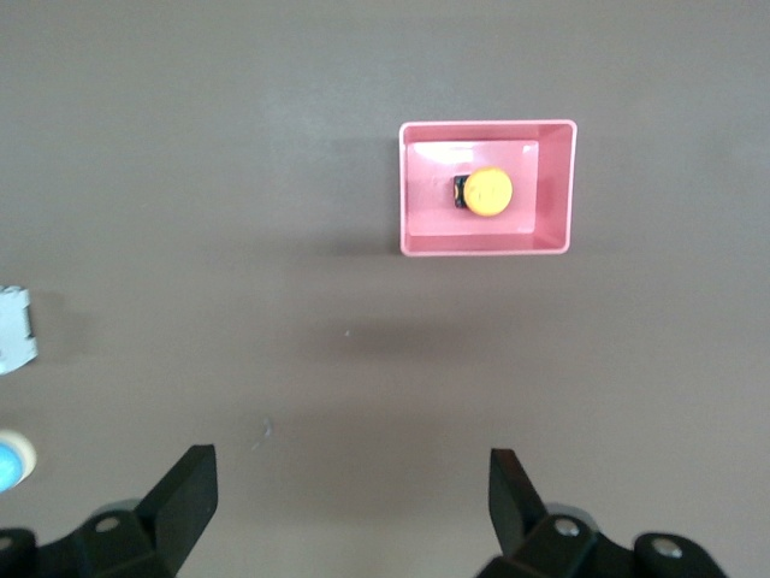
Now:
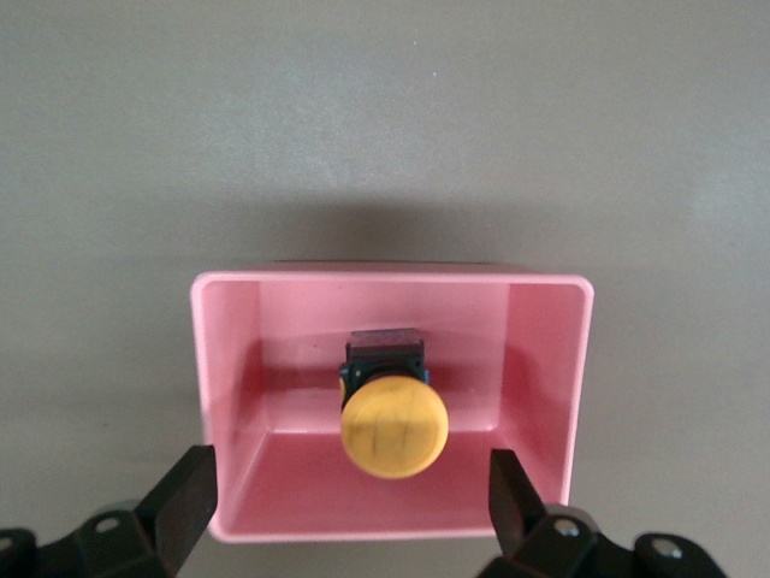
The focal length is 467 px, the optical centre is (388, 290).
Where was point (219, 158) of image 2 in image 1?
[387, 85]
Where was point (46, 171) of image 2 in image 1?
[303, 96]
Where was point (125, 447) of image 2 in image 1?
[335, 245]
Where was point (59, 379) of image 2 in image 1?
[303, 207]
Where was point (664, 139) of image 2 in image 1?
[620, 62]
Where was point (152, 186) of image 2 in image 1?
[354, 101]
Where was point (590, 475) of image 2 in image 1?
[589, 261]
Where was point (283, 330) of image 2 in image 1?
[418, 176]
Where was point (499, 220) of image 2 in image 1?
[531, 112]
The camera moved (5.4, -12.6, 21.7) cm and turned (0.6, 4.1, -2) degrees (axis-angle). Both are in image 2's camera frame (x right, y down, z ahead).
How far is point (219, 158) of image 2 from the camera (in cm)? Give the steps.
Match in image 1: (387, 85)
Lens distortion: small
With the camera's turn undone = (387, 85) rotated by (-0.6, -4.1, 2) degrees = (361, 90)
Parallax in x = 361 - 219 = 142 px
Pixels from centre = 361 - 388 = -27 px
Depth = (focal length · move right - pixels from centre · move ahead) / parallax = (467 · 5.4 - (-27) · 21.7) / 142 = (2521.8 - (-585.9)) / 142 = 3107.7 / 142 = 21.9 cm
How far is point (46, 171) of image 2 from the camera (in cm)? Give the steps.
Match in image 1: (303, 96)
Lens distortion: small
With the camera's turn undone = (303, 96) rotated by (-0.6, -4.1, 2) degrees = (275, 95)
Parallax in x = 275 - 46 = 229 px
Pixels from centre = 275 - 388 = -113 px
Depth = (focal length · move right - pixels from centre · move ahead) / parallax = (467 · 5.4 - (-113) · 21.7) / 229 = (2521.8 - (-2452.1)) / 229 = 4973.9 / 229 = 21.7 cm
